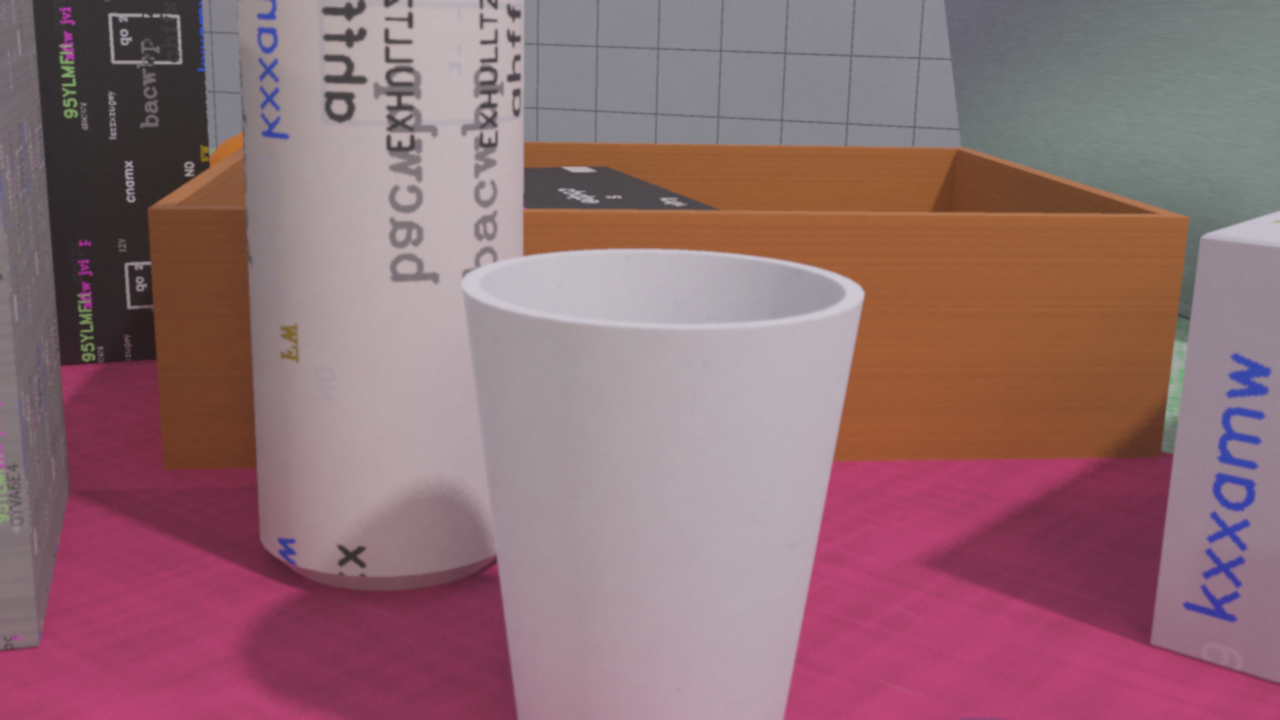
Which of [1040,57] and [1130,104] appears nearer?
[1130,104]

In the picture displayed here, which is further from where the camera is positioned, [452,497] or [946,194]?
[946,194]

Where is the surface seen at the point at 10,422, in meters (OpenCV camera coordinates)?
(-0.125, 0.012, 0.283)

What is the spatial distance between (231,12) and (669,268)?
1.012 m

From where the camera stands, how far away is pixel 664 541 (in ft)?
0.744

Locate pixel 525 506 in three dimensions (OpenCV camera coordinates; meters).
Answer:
(-0.019, 0.024, 0.235)

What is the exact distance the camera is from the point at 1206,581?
30.0 cm

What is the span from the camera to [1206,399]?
0.293 m

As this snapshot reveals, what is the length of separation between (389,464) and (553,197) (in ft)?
0.605

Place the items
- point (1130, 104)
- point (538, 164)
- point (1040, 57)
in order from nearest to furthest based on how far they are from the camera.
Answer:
point (538, 164) → point (1130, 104) → point (1040, 57)

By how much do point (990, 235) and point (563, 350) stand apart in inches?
9.15

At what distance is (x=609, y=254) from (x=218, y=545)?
0.464ft

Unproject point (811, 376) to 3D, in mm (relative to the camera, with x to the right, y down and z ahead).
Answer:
(27, 3, 227)

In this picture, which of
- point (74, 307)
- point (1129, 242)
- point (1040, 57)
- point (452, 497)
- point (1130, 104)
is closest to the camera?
point (452, 497)

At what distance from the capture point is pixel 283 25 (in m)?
0.296

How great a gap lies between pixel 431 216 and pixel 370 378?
0.124 feet

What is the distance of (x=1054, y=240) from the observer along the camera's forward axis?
0.421 metres

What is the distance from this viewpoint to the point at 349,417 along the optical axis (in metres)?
0.313

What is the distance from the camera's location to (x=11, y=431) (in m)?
0.284

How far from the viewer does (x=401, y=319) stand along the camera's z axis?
12.13 inches

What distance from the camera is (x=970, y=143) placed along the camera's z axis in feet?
2.731

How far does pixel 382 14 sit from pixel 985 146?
58.0 centimetres
